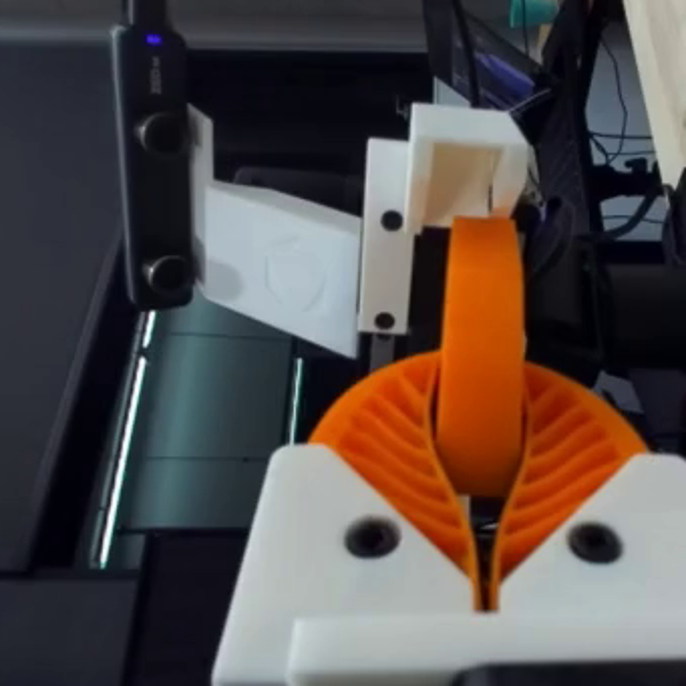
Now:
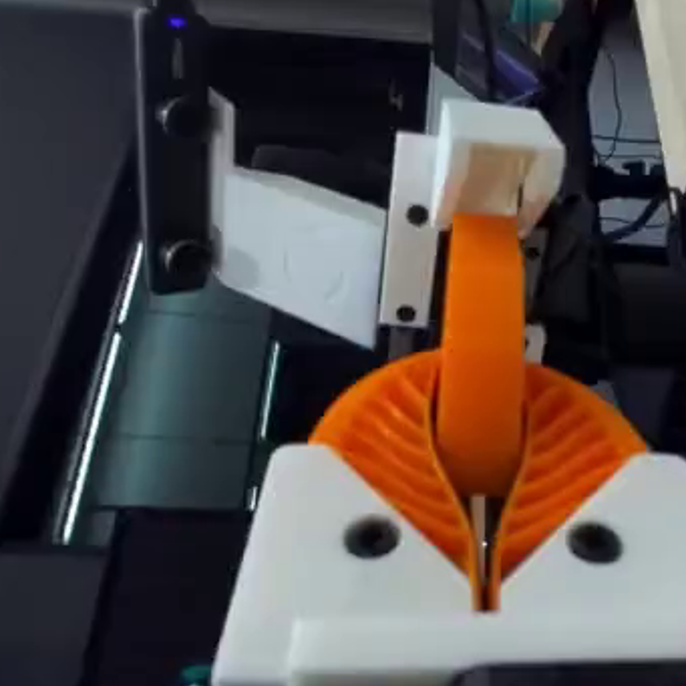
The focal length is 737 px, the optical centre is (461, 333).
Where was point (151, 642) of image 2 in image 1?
[186, 663]
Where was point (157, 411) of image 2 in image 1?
[184, 432]
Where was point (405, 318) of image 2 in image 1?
[384, 326]
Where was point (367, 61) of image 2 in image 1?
[372, 75]
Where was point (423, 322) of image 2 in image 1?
[403, 329]
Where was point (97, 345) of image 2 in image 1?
[122, 369]
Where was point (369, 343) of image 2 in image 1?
[351, 351]
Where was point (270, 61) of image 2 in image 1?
[277, 81]
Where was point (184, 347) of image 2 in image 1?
[207, 367]
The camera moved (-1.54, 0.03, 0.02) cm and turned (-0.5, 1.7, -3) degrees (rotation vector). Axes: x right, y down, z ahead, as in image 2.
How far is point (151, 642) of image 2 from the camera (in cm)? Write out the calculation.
Same point in image 1: (186, 663)
Lens distortion: small
Corrected for the turn = (186, 663) rotated by (0.5, -1.7, 3) degrees = (145, 644)
Disparity in x = 145 - 151 = -6 px, too small to triangulate
Depth ~ 167.7 cm
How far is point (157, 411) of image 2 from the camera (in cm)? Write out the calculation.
Same point in image 1: (184, 432)
Lens distortion: small
Corrected for the turn = (184, 432) rotated by (0.5, -1.7, 3) degrees = (154, 411)
Disparity in x = 154 - 157 = -3 px, too small to triangulate
Depth ~ 375.3 cm
